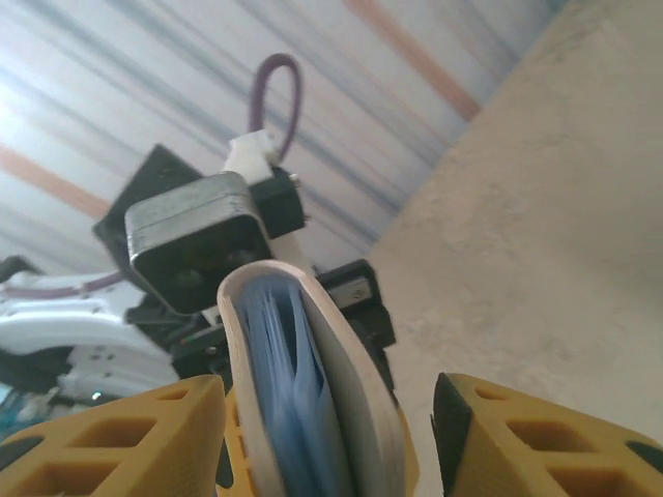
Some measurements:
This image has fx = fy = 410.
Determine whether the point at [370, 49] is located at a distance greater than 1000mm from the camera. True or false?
False
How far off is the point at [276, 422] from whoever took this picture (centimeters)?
6.6
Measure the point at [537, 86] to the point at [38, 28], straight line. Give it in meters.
0.720
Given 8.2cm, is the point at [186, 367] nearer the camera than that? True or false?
False
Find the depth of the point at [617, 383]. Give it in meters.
0.319
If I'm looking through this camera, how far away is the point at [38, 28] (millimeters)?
571
